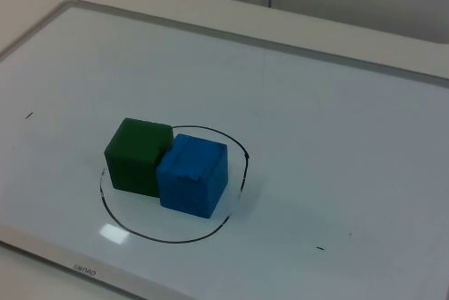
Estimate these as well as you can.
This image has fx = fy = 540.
<question>the green cube at pixel (139,142), width
Report lengths in cm. Just the number.</question>
<answer>5.0</answer>
<question>Report the depth value at the blue cube at pixel (193,168). Report lengths in cm. Just the number.</question>
<answer>46.1</answer>
